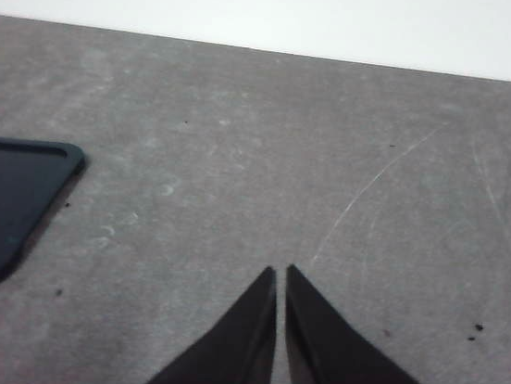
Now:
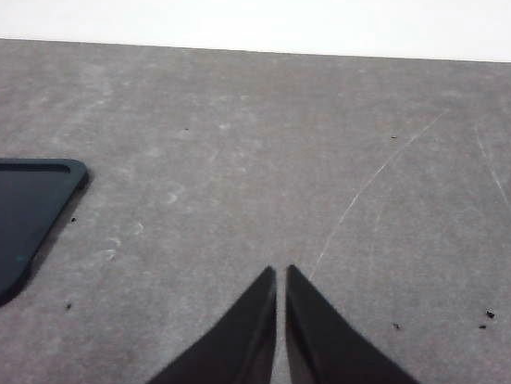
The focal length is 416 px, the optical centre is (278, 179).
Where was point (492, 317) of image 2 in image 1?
[480, 330]
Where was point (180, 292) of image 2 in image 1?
[173, 285]
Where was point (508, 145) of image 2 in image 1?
[503, 161]
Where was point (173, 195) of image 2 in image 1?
[169, 187]
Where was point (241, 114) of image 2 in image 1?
[241, 111]
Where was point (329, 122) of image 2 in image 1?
[328, 126]
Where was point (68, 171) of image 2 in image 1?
[64, 155]
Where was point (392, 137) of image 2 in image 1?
[391, 146]
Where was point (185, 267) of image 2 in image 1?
[179, 260]
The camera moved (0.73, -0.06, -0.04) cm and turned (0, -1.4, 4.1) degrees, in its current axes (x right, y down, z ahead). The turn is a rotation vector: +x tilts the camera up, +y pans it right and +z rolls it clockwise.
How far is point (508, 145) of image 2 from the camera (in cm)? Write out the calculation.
Same point in image 1: (503, 161)
Lens distortion: small
With the camera's turn undone = (503, 161) rotated by (0, 1.4, -4.1) degrees = (514, 144)
Shift in x = 514 - 508 = 6 px, too small to triangulate
Depth by eye: about 45.8 cm
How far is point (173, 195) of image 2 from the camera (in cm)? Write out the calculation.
Same point in image 1: (169, 187)
Lens distortion: small
With the camera's turn undone = (169, 187) rotated by (0, 1.4, -4.1) degrees = (181, 194)
Shift in x = 181 - 173 = 8 px, too small to triangulate
Depth by eye: about 35.0 cm
